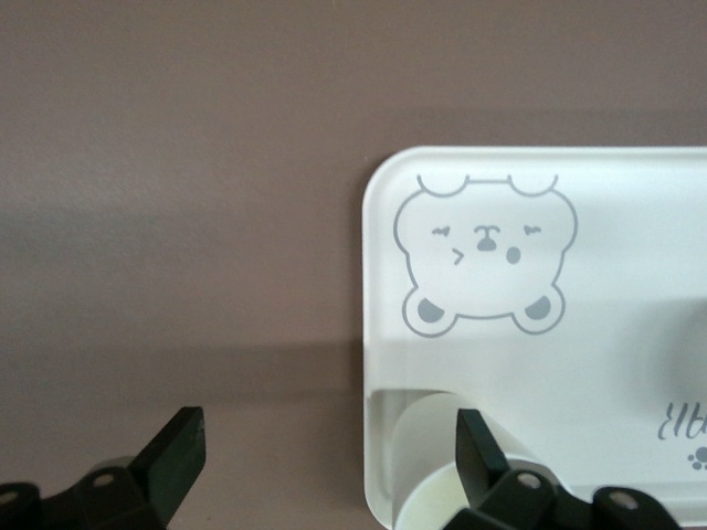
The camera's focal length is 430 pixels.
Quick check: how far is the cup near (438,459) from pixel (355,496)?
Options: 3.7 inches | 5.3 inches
3.7 inches
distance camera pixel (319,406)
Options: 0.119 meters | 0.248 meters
0.248 meters
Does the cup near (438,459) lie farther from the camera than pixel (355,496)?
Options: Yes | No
No
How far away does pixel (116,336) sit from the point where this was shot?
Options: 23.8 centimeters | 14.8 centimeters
23.8 centimeters
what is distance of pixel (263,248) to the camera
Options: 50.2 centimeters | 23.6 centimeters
23.6 centimeters
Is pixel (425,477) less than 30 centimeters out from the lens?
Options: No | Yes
Yes
